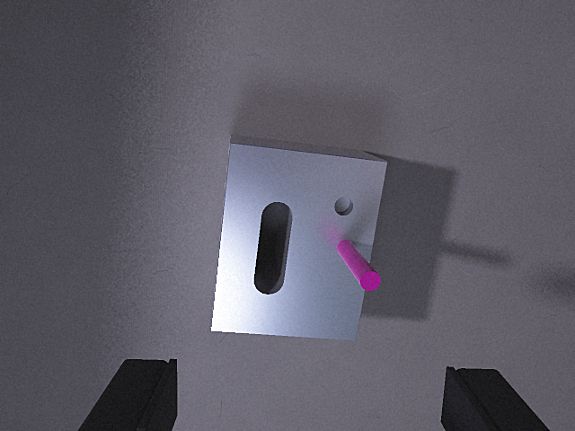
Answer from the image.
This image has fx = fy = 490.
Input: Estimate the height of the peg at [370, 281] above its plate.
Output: Around 55 mm.
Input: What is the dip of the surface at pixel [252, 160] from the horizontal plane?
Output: Around 0°.
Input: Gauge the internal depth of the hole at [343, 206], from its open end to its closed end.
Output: Around 10 mm.
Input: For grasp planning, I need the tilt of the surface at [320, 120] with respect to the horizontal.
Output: Around 0°.
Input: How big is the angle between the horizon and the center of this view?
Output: Around 75°.
